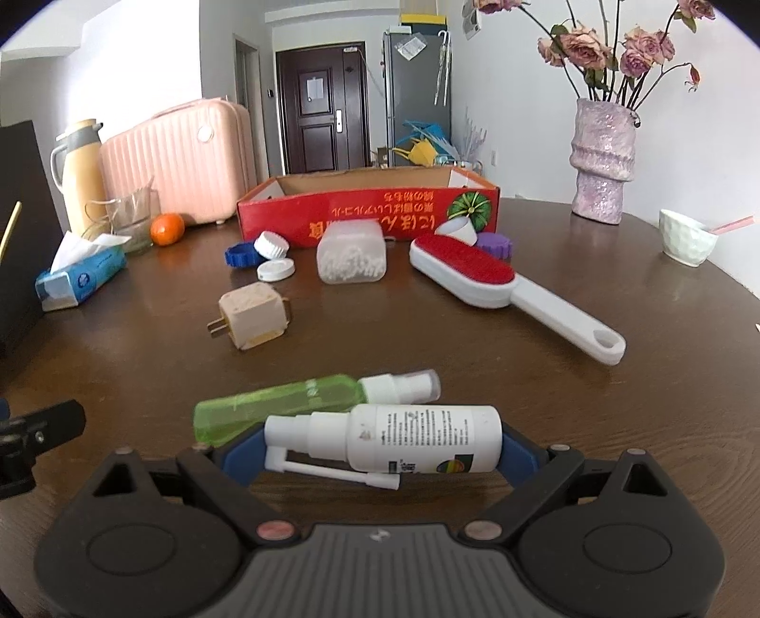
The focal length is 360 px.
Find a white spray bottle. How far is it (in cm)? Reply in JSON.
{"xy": [418, 438], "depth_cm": 12.1}
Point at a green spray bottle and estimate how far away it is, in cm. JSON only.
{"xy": [285, 404], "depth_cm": 16.8}
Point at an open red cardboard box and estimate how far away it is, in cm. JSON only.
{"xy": [371, 214], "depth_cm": 40.8}
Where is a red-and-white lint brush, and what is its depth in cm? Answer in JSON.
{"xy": [475, 276], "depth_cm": 28.1}
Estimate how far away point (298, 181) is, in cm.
57.7
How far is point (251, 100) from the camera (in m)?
3.170
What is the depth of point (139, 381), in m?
0.226
